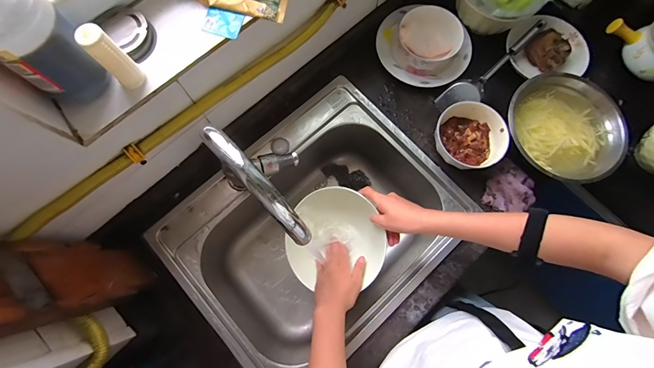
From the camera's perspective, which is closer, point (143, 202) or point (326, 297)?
point (326, 297)

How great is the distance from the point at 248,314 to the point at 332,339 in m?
0.297

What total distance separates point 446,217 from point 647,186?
0.566m

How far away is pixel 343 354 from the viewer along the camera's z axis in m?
0.443

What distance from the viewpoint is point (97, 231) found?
563 mm

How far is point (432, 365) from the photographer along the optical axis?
0.453 m

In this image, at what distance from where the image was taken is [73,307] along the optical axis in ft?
1.338

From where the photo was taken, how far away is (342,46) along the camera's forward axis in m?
0.706

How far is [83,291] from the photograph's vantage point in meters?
0.435

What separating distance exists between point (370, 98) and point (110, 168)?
1.685 feet

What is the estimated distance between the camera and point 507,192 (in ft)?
2.138

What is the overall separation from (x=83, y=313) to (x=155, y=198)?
25.2cm

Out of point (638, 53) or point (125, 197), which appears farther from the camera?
point (638, 53)

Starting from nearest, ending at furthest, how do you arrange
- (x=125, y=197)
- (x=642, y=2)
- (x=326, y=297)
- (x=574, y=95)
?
(x=326, y=297) → (x=125, y=197) → (x=574, y=95) → (x=642, y=2)

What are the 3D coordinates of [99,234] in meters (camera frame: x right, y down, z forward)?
(-0.407, 0.090, 0.568)

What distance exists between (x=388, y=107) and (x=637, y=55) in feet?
1.907

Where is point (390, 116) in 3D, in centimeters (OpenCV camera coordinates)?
(14.1, -14.9, 70.1)

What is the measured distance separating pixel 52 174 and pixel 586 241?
0.725 metres

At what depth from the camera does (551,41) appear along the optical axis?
73.4cm

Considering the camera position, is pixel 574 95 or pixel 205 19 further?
pixel 574 95

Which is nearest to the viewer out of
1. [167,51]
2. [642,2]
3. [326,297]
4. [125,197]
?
[167,51]

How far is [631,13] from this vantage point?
2.913 ft

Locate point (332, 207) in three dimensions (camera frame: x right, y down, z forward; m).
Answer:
(0.012, 0.048, 0.669)
